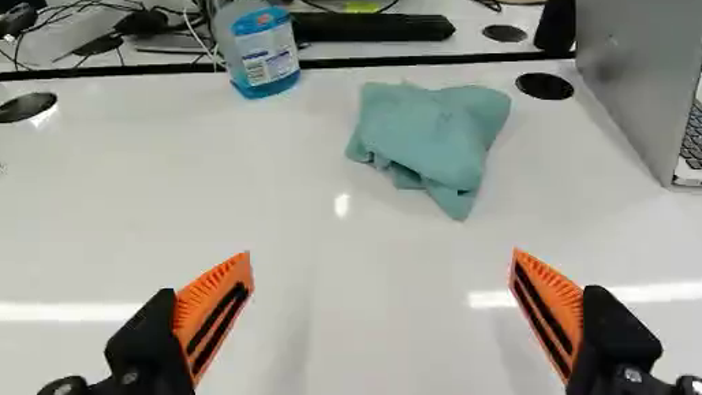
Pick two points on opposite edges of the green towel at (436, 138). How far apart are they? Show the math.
Physical size ≈ 16.9 cm
Endpoints: (359, 108), (485, 158)
Apparent size = √((485 − 359)² + (158 − 108)²) = 136 px
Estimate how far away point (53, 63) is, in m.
0.596
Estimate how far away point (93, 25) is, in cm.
63.9
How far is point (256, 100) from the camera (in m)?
0.511
